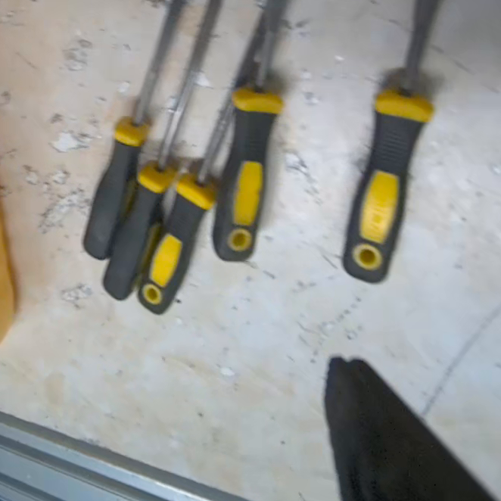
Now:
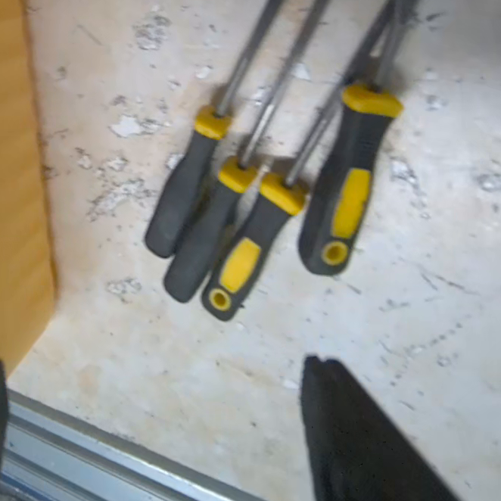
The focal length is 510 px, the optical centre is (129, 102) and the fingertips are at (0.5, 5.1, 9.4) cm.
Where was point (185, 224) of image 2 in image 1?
[115, 226]
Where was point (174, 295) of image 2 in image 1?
[113, 294]
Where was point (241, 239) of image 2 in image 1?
[164, 235]
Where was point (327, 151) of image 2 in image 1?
[229, 148]
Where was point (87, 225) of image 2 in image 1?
[39, 237]
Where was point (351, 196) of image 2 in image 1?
[247, 186]
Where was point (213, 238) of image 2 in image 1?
[140, 236]
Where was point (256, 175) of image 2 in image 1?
[174, 177]
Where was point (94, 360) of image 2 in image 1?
[57, 368]
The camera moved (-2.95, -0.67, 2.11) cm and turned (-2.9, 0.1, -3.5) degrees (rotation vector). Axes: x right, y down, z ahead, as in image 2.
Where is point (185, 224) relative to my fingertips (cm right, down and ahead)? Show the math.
In image 1: (115, 226)
Lens distortion: small
With the camera's turn undone = (115, 226) rotated by (2.9, -0.1, 3.5) degrees = (108, 198)
Parallax in x = 108 - 185 = -77 px
Pixels from centre = 108 - 129 = -21 px
Depth = (focal length * move right - pixels from centre * move ahead) / parallax = (510 * (-2.95) - (-21) * 2.11) / (-77) = (-1504.5 - (-44.31)) / (-77) = -1460.19 / (-77) = 19.0 cm
Right of the camera ~ 2.0 cm
Down from the camera ~ 4.2 cm
From the fingertips = (right, down, depth) - fingertips = (2.0, 4.2, 19.0) - (0.5, 5.1, 9.4) = (1.5, -0.9, 9.6) cm
Between the fingers? no
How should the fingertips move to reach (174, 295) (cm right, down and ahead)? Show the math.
In image 1: (113, 294)
Lens distortion: small
With the camera's turn undone = (113, 294) rotated by (2.9, -0.1, 3.5) degrees = (102, 264)
Parallax in x = 102 - 174 = -72 px
Pixels from centre = 102 - 129 = -27 px
Depth = (focal length * move right - pixels from centre * move ahead) / parallax = (510 * (-2.95) - (-27) * 2.11) / (-72) = (-1504.5 - (-56.97)) / (-72) = -1447.53 / (-72) = 20.1 cm
Right of the camera ~ 1.7 cm
Down from the camera ~ 7.1 cm
From the fingertips = (right, down, depth) - fingertips = (1.7, 7.1, 20.1) - (0.5, 5.1, 9.4) = (1.2, 2.0, 10.7) cm
Between the fingers? no
